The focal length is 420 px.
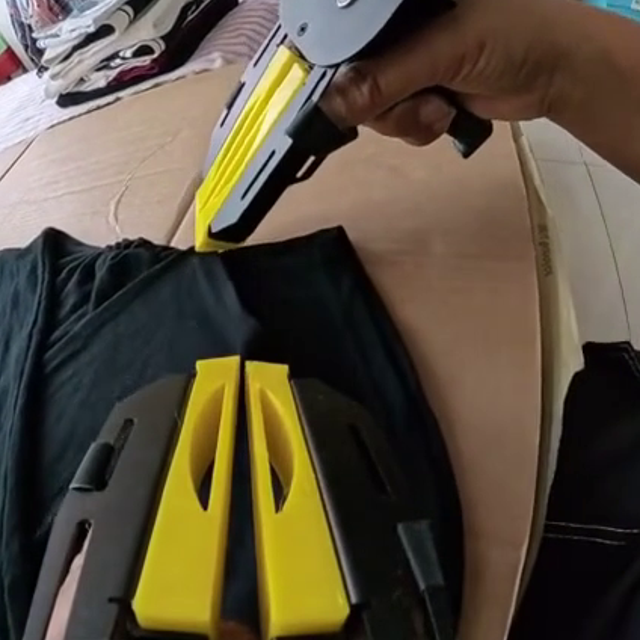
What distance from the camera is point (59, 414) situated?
0.822 ft

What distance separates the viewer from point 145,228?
14.71 inches

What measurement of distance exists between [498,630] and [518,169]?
0.30 meters

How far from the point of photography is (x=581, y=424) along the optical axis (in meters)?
0.23

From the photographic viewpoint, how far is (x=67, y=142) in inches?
23.78

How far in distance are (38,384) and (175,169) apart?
26.6cm

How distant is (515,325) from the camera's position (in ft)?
0.77

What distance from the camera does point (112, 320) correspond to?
0.29m

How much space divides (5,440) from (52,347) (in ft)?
0.28

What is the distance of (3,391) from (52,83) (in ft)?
2.68

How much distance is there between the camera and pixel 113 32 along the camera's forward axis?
637 millimetres

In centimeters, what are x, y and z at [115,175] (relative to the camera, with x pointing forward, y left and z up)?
(46.3, 24.1, 18.2)

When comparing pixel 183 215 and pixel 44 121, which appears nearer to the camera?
pixel 183 215

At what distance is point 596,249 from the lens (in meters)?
1.13

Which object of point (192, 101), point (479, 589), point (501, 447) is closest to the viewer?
point (479, 589)

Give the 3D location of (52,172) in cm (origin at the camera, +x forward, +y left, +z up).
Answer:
(54.9, 39.9, 24.0)

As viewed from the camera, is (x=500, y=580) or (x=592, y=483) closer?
(x=500, y=580)

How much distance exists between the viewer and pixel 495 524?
0.583 ft

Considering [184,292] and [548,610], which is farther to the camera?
[184,292]

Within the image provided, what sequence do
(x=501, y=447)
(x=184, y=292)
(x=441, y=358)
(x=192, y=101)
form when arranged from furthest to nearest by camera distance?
(x=192, y=101)
(x=184, y=292)
(x=441, y=358)
(x=501, y=447)

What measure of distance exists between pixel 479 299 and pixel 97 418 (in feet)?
0.82

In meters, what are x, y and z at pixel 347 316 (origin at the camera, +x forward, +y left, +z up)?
(0.252, -0.017, 0.002)

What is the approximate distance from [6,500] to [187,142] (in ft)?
1.34
